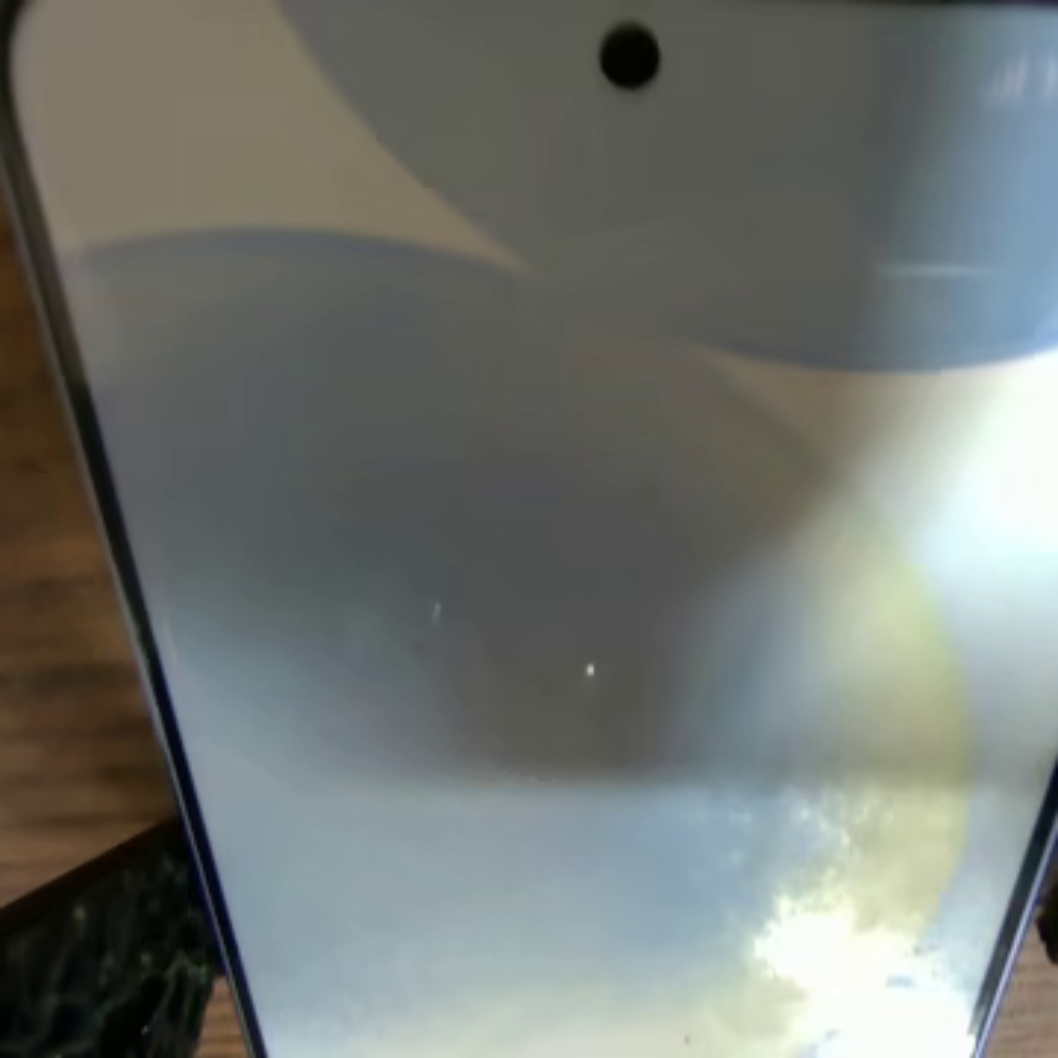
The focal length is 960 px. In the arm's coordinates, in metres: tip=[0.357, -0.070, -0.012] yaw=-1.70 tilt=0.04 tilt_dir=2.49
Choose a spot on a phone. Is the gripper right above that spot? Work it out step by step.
Phone: pixel (636, 333)
Spot straight below the gripper: (650, 869)
Error right in the picture ≈ -0.001 m
Error up in the picture ≈ 0.057 m
Picture right, in the arm's axes = (cos(yaw), sin(yaw)) = (cos(-1.70), sin(-1.70)) = (-0.129, -0.992)
Picture up, in the arm's axes = (-sin(yaw), cos(yaw)) = (0.992, -0.129)
Move = error right × picture right + error up × picture up = -0.001 × (-0.129, -0.992) + 0.057 × (0.992, -0.129) = (0.057, -0.006) m
Target = tip + move = (0.357, -0.070) + (0.057, -0.006) = (0.414, -0.076) m
Distance to move = √(0.057² + (-0.006)²) = 0.057 m
Lined up (within 0.02 m)? 0.057 ≥ 0.02, so no
